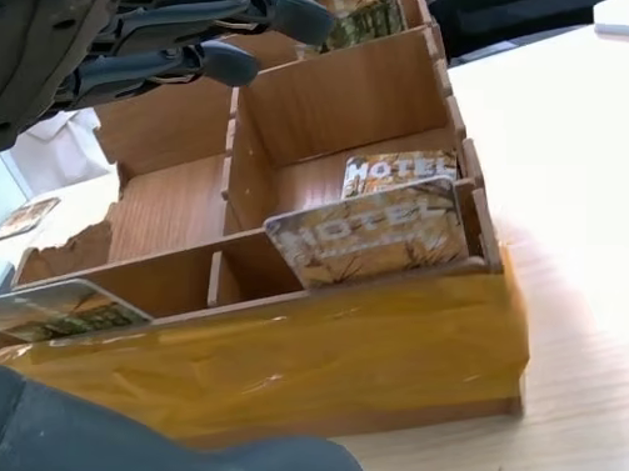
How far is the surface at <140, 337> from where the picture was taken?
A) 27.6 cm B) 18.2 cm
B
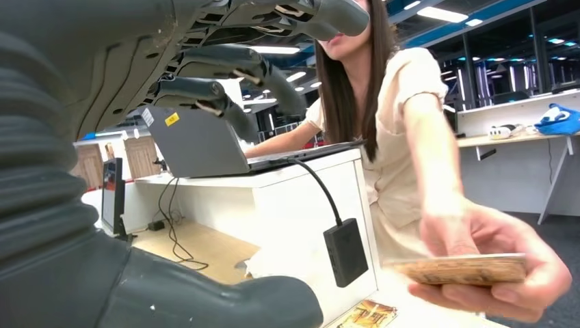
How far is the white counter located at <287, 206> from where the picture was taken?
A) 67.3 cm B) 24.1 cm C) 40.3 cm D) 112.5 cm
C
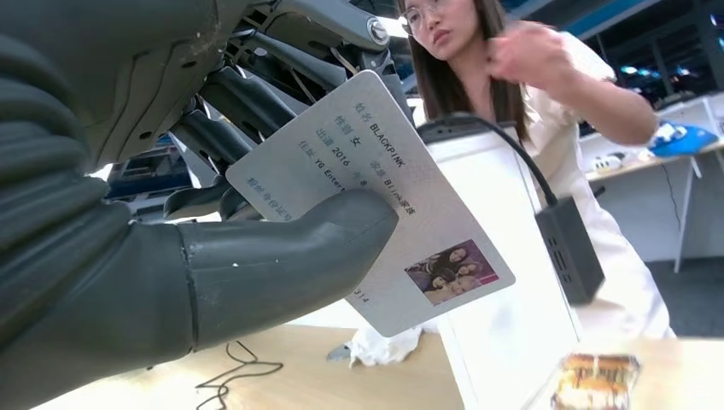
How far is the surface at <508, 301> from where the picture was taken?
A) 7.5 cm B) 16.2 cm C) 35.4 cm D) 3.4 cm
C
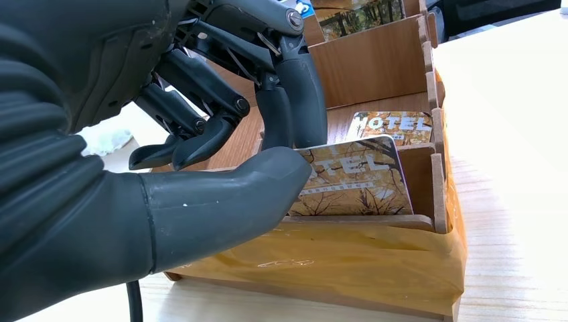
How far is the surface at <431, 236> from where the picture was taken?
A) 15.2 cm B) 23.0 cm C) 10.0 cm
C
